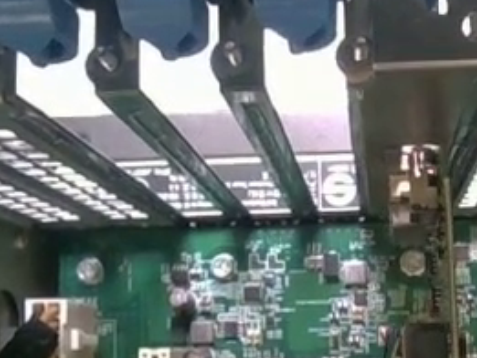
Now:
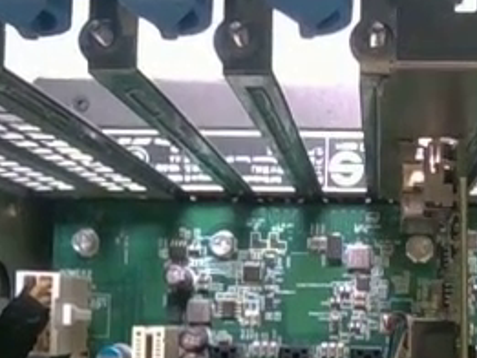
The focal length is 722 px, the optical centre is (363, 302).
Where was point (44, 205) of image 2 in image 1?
[50, 237]
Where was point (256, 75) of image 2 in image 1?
[250, 91]
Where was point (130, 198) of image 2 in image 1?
[132, 226]
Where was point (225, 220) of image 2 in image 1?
[225, 243]
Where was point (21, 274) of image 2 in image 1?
[29, 302]
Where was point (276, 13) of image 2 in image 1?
[267, 32]
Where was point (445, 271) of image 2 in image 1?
[434, 275]
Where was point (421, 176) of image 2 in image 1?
[407, 185]
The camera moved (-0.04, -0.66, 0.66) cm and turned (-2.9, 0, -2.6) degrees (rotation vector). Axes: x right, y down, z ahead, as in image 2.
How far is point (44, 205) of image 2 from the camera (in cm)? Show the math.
Same point in image 1: (50, 237)
Lens distortion: small
Without the rotation = (50, 237) rotated by (2.9, 0, 2.6) degrees = (52, 186)
Parallax in y = 186 − 205 = -19 px
Pixels from centre = 186 − 302 = -116 px
Depth = (focal length × move down − pixels from centre × move ahead) / parallax = (722 × (-0.66) − (-116) × 0.66) / (-19) = (-476.52 − (-76.56)) / (-19) = -399.96 / (-19) = 21.1 cm
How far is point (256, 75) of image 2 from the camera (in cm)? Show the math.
Same point in image 1: (250, 91)
Lens distortion: small
Without the rotation = (250, 91) rotated by (2.9, 0, 2.6) degrees = (259, 46)
Parallax in y = 46 − 75 = -29 px
Pixels from centre = 46 − 302 = -256 px
Depth = (focal length × move down − pixels from centre × move ahead) / parallax = (722 × (-0.66) − (-256) × 0.66) / (-29) = (-476.52 − (-168.96)) / (-29) = -307.56 / (-29) = 10.6 cm
